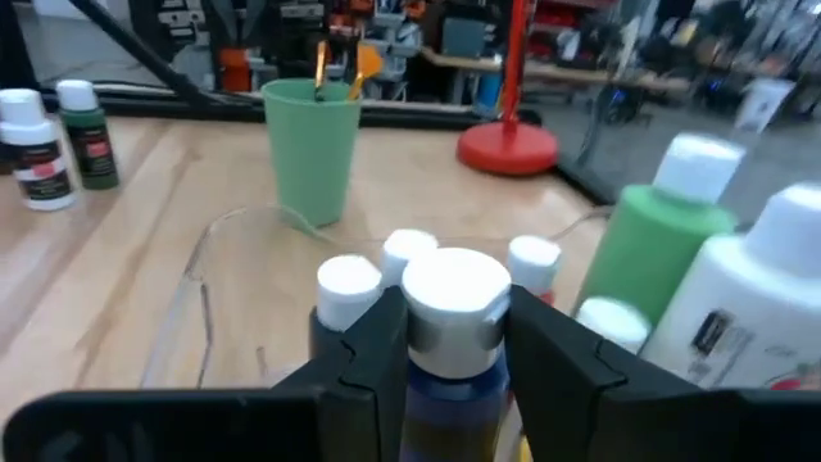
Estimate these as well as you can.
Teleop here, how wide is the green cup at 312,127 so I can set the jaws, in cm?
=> 7.2 centimetres
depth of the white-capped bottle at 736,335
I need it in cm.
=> 14.8 centimetres
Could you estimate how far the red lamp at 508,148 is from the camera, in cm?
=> 58.6 centimetres
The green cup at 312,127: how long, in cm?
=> 13.7 centimetres
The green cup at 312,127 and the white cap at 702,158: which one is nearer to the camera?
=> The white cap
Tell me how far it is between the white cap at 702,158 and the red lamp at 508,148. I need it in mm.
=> 425 millimetres
